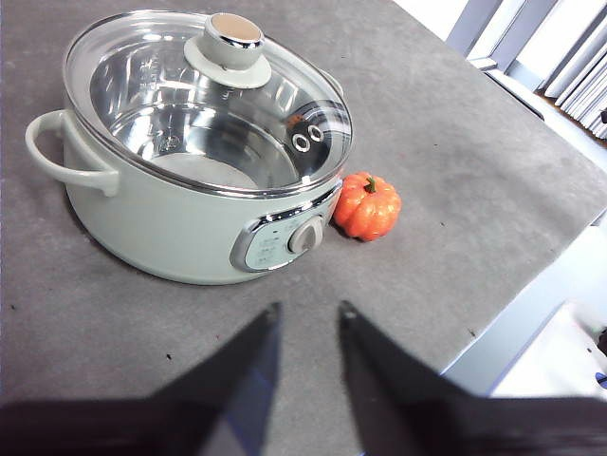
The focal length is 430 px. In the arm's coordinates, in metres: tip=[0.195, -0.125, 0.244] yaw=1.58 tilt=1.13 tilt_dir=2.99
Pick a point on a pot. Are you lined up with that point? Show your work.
Pot: at (172, 218)
Where the gripper would land, going straight down: below the image
Gap right in the image ≈ -0.062 m
Gap up in the image ≈ 0.152 m
Image right, in the arm's axes = (cos(yaw), sin(yaw)) = (cos(1.58), sin(1.58)) = (-0.009, 1.000)
Image up, in the arm's axes = (-sin(yaw), cos(yaw)) = (-1.000, -0.009)
Move = gap right × image right + gap up × image up = -0.062 × (-0.009, 1.000) + 0.152 × (-1.000, -0.009) = (-0.151, -0.063) m
Goal = tip + move = (0.195, -0.125) + (-0.151, -0.063) = (0.044, -0.188) m
Length of the move = √((-0.151)² + (-0.063)²) = 0.164 m
Lined up (within 0.02 m)? 0.164 ≥ 0.02, so no
